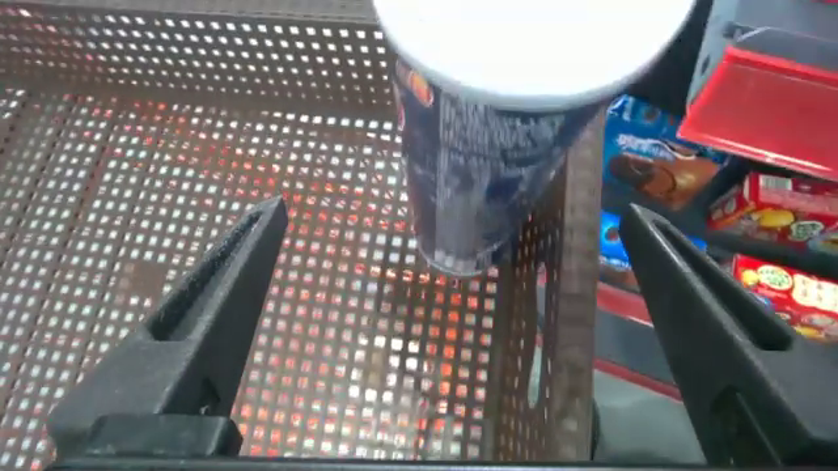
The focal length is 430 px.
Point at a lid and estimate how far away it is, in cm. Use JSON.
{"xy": [525, 54], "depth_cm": 8.9}
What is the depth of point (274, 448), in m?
0.261
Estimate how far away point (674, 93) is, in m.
0.502
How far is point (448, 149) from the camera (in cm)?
11.9
